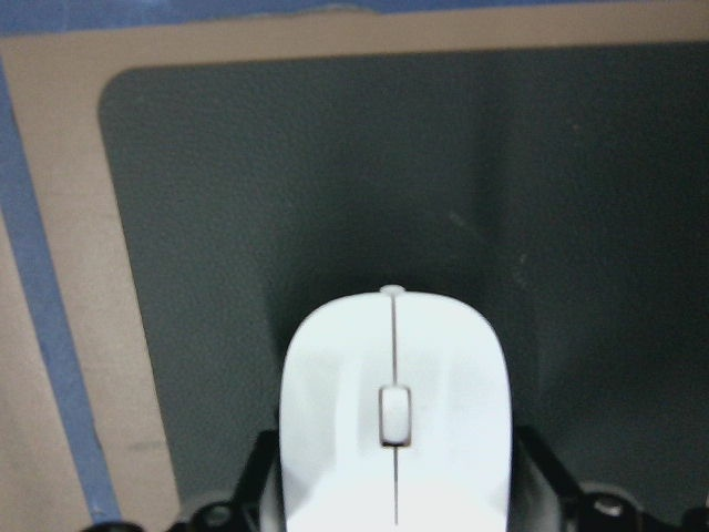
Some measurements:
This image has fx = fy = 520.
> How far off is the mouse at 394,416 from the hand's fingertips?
3.2 centimeters
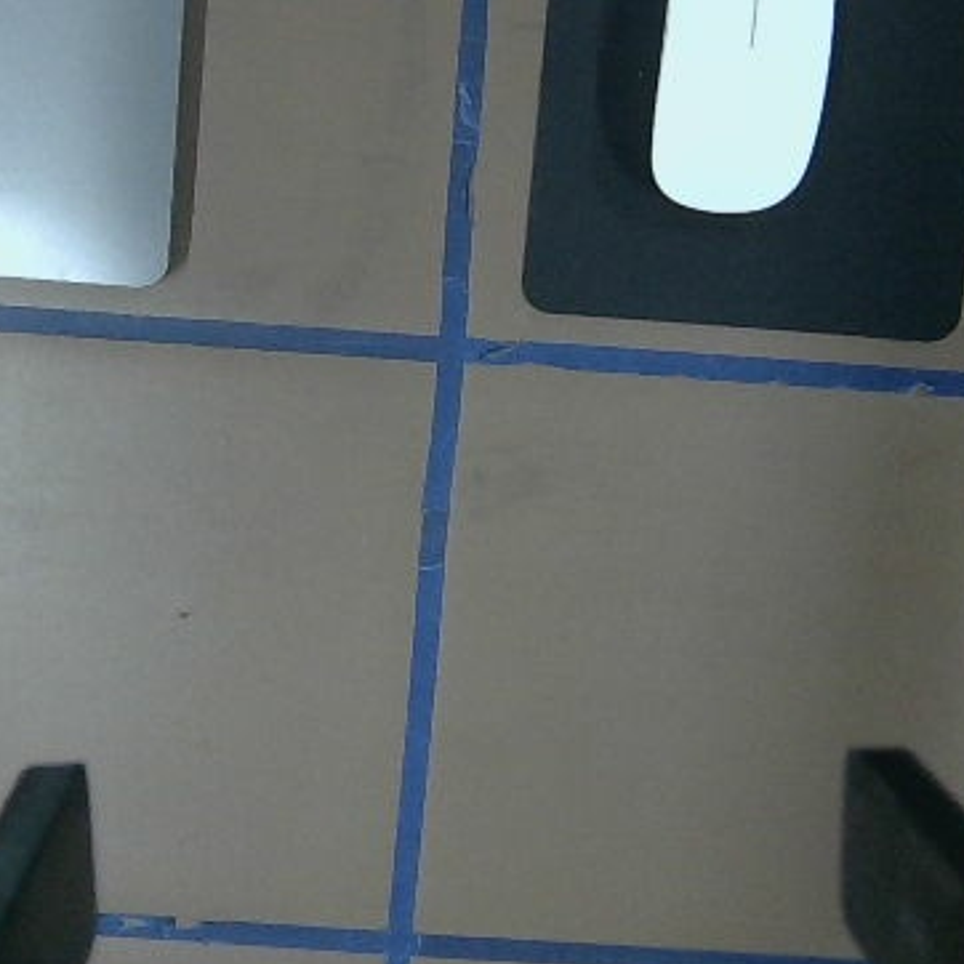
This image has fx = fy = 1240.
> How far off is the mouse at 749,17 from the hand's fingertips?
33.6 centimeters
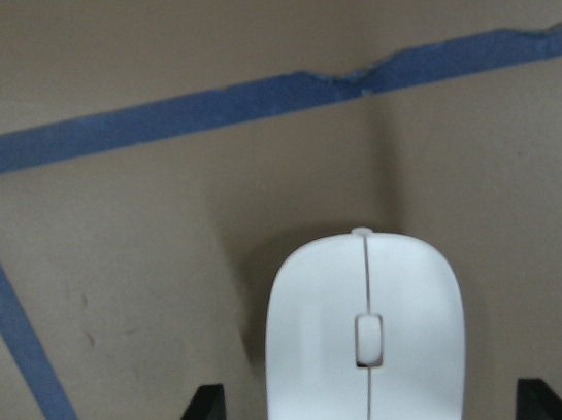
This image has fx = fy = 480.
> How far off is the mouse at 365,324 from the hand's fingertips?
4.0 centimeters
